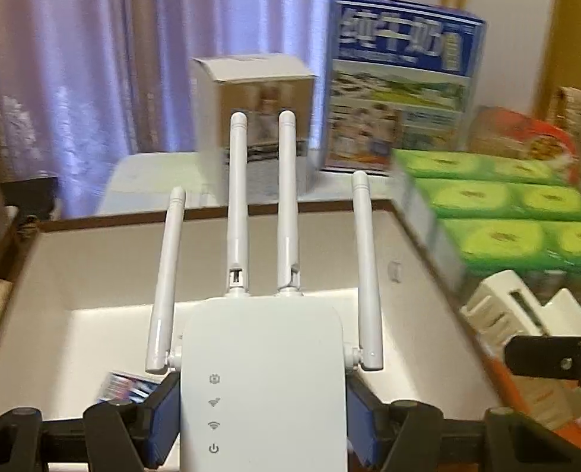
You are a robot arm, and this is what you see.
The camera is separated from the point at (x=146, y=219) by 388 mm.
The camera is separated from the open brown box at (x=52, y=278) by 387 mm.
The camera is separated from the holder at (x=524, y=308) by 209 mm.
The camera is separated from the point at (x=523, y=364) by 180 mm.
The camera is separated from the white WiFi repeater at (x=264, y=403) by 131 mm.
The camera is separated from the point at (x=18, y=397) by 274 mm.
